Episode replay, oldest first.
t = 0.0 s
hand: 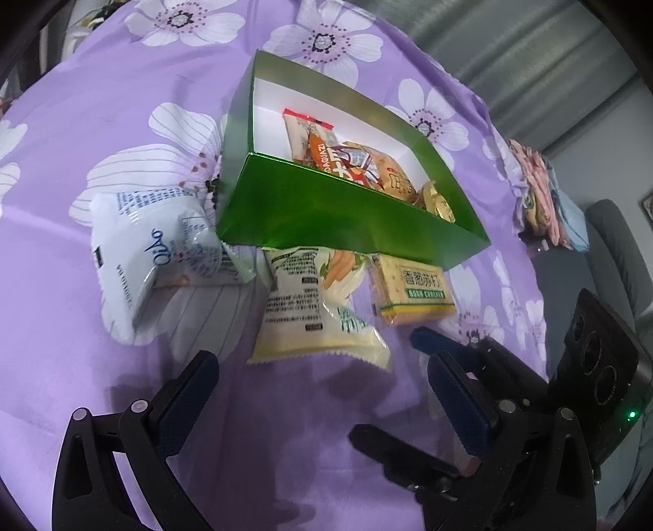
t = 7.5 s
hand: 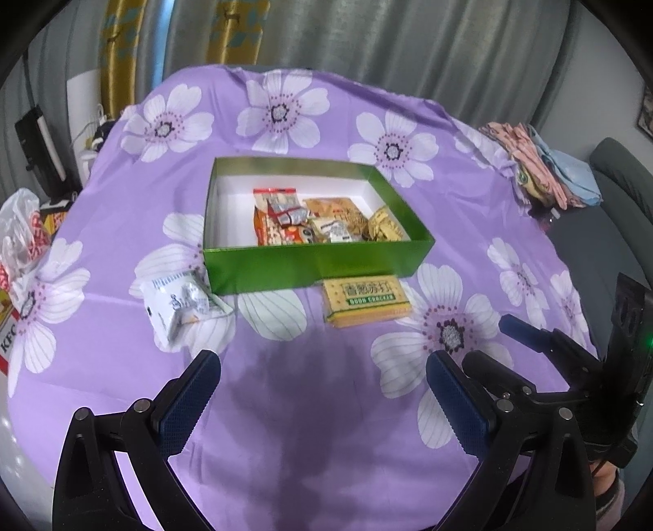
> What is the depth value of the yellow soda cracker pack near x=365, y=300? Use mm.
roughly 276 mm
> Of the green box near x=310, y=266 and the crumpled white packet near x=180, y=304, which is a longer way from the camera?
the green box
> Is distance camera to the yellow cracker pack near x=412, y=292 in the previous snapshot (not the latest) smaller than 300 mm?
yes
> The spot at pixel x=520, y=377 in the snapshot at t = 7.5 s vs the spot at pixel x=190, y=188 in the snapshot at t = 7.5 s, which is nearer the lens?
the spot at pixel x=520, y=377 in the snapshot at t = 7.5 s
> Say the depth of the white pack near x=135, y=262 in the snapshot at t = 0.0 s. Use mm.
roughly 80 mm
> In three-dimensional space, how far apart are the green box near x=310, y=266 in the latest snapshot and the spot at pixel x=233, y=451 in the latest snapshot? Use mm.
roughly 194 mm
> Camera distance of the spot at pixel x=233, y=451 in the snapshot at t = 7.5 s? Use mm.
roughly 159 mm
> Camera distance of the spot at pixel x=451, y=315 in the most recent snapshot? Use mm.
roughly 310 mm
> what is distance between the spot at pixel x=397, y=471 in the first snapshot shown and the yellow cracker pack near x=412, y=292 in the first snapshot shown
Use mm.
roughly 147 mm
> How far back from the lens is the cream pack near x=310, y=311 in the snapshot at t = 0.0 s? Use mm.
roughly 120 mm
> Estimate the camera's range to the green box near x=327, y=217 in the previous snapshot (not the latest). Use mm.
roughly 144 mm
